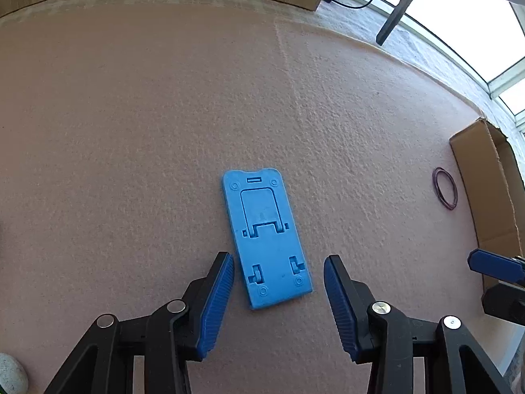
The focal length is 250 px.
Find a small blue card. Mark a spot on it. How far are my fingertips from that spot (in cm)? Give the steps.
Where the fingertips would meet: pixel (278, 258), depth ≈ 13.1 cm
Small blue card: pixel (272, 258), depth ≈ 12.8 cm
Forward = object depth - fingertip depth = 12.8 - 13.1 = -0.3 cm
Right of the fingertips ≈ -0.3 cm
Down from the fingertips ≈ -0.1 cm
Straight-line distance = √(forward² + right² + down²) = √((-0.3)² + (-0.3)² + (-0.1)²) = 0.4 cm
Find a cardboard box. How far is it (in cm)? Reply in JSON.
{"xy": [485, 152], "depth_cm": 22.8}
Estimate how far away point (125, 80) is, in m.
0.133
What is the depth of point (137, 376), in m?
0.084
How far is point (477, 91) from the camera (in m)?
0.560
